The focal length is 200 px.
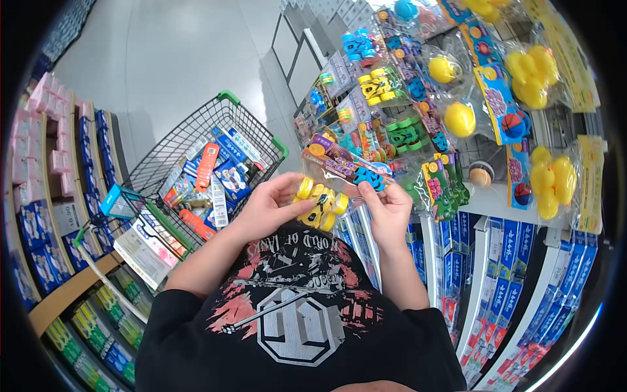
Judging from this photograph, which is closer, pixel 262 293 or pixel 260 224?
pixel 262 293

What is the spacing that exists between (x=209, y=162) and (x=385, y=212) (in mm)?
809

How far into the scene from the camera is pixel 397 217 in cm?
28.3

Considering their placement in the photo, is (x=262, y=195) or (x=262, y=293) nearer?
(x=262, y=293)

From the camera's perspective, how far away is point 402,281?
1.040ft

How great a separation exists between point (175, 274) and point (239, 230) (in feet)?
0.53

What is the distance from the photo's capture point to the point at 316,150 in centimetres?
25.7

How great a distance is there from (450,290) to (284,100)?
158.8 cm

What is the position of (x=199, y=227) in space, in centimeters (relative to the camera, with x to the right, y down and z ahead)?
(-58.6, 15.7, 92.0)

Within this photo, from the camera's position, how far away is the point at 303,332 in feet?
0.65

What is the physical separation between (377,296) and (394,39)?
1.669 ft

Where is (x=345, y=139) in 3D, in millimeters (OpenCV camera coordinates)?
(102, -177, 598)

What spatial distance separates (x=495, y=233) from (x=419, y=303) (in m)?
0.27

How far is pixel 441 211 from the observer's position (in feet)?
1.19

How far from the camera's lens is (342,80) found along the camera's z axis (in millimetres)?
503

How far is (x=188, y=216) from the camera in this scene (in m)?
0.89

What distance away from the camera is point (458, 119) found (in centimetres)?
23.6

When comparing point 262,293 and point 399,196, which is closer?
point 262,293

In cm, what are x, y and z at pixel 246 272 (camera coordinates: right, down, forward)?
(-11.0, 12.5, 30.3)

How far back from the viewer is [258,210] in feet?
0.98

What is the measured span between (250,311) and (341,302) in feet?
0.41
